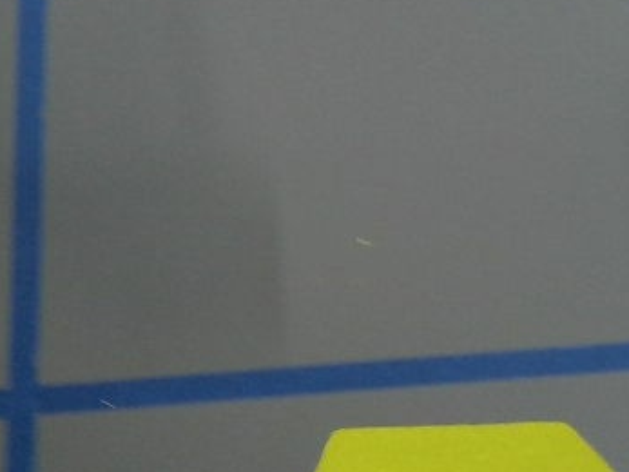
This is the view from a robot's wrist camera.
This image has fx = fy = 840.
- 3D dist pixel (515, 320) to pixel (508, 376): 2 cm
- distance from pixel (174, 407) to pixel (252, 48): 13 cm
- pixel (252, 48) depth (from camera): 31 cm
